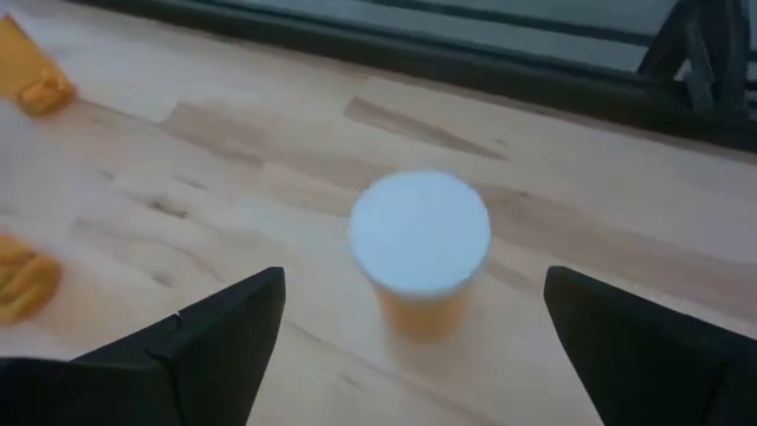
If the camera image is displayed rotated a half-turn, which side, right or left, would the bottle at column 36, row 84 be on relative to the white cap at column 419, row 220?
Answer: right
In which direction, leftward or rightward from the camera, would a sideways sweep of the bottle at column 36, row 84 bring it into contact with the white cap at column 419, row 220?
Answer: rightward
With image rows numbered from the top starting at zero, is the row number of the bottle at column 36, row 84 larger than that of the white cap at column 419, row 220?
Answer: no
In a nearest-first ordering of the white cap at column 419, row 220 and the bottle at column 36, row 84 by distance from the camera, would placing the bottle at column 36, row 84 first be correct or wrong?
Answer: wrong
